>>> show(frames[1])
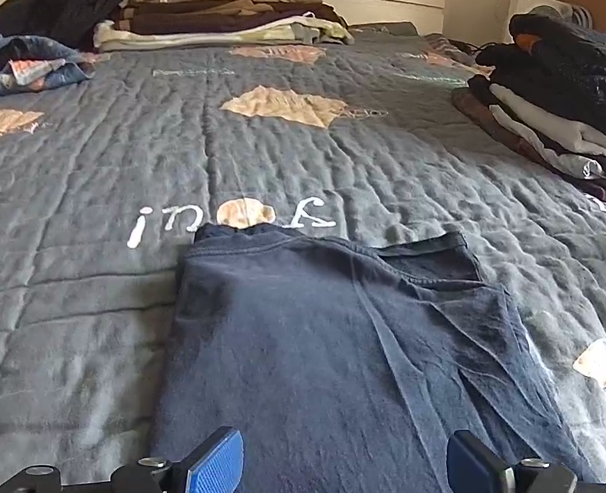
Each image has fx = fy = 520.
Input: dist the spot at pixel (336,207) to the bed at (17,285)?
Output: 322 millimetres
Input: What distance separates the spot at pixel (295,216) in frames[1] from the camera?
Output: 518 millimetres
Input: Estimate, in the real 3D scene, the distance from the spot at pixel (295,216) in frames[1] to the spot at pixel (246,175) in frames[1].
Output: 107 millimetres
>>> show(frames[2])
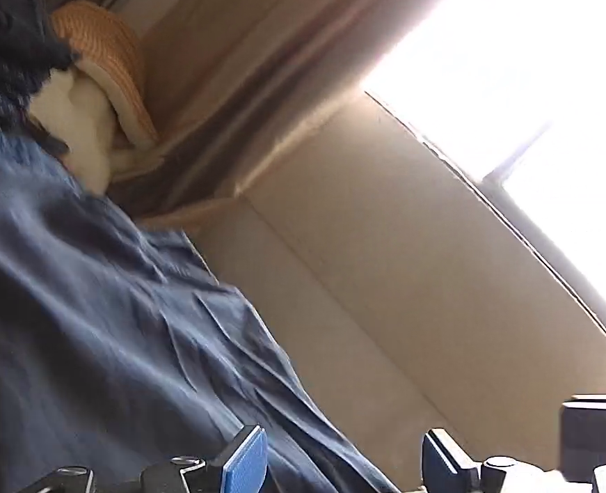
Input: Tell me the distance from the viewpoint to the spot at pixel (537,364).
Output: 995 millimetres
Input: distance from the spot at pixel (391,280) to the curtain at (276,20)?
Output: 652 millimetres
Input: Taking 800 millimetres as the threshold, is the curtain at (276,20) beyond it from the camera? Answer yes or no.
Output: Yes
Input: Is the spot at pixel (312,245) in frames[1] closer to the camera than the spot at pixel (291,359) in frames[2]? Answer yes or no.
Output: Yes
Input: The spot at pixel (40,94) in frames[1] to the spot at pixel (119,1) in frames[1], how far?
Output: 486 millimetres
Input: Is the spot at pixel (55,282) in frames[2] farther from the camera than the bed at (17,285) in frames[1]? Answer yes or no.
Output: No
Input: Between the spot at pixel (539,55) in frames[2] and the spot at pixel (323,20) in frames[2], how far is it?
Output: 544 millimetres
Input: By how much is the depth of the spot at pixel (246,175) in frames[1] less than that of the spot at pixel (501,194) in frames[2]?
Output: 494 millimetres
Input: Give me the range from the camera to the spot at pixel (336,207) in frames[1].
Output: 544 millimetres
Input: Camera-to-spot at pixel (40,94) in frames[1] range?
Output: 931 millimetres
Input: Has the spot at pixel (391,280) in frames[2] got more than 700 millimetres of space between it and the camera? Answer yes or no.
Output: Yes
